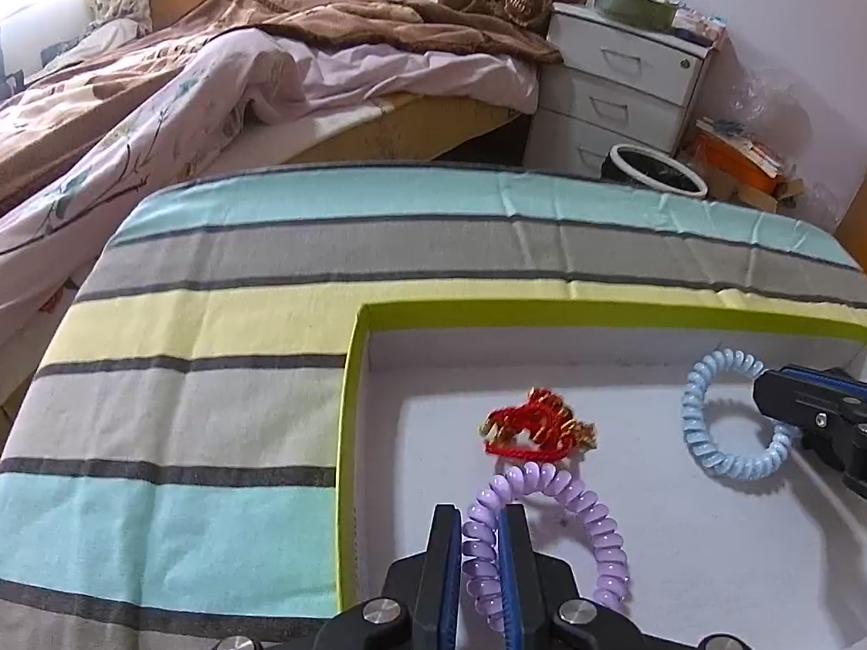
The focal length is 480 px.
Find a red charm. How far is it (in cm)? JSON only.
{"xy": [537, 431], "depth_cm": 15.8}
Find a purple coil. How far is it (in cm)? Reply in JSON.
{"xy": [587, 512], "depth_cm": 14.3}
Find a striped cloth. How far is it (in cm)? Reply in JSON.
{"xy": [194, 350], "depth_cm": 17.3}
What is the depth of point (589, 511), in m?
0.14
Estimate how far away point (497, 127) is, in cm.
105.0
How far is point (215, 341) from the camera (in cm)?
17.7
